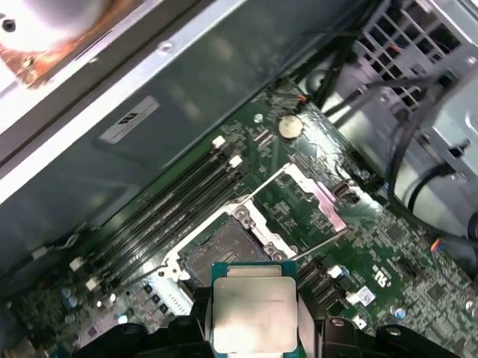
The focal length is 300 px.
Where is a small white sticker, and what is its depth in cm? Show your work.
Pixel: (127, 123)
Edges: (106, 141), (155, 99)
Size in the image = sqrt((155 - 106)^2 + (141 - 99)^2) = 65 px
Real size: about 3.0 cm
Depth = focal length * real size / size in the image = 300 * 3.0 / 65 = 13.8 cm
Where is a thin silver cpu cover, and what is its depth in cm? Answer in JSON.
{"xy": [255, 309], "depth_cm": 14.9}
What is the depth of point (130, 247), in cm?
24.5
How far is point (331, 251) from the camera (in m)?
0.244
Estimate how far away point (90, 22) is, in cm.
26.7
